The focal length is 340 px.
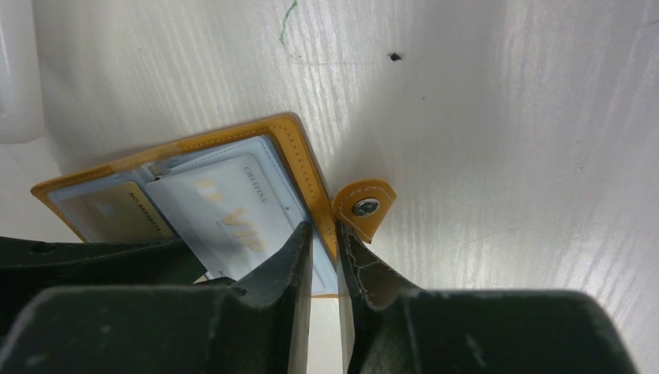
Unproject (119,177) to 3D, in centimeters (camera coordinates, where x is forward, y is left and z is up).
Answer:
(16.1, 10.1, 0.5)

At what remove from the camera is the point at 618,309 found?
0.14 meters

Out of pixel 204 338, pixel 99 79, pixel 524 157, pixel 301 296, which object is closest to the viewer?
pixel 204 338

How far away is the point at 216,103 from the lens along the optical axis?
13.4 cm

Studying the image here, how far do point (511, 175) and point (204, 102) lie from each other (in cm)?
11.9

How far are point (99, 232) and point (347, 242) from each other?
151mm

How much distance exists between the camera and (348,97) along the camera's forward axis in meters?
0.12

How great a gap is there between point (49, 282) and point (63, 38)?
0.10m

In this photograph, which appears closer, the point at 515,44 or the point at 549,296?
the point at 549,296

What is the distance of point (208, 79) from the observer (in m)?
0.13

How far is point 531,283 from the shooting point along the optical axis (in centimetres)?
14.5

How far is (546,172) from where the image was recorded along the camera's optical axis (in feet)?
0.38

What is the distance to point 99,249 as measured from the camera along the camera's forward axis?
0.512 feet

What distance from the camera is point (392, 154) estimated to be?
0.415 ft

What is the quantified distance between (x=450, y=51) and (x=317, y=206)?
79mm

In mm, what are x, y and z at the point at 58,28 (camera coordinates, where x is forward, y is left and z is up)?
(133, 107, 63)

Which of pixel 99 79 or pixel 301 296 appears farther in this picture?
pixel 99 79

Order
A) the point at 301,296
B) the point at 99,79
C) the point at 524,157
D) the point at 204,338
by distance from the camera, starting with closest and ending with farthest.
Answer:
the point at 204,338, the point at 301,296, the point at 524,157, the point at 99,79

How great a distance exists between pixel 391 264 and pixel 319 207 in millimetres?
45

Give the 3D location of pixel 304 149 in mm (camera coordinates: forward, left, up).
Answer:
(133, 10, 14)

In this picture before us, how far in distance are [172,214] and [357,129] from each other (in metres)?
0.10

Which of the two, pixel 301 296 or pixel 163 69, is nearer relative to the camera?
pixel 301 296

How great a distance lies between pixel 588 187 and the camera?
11.4cm
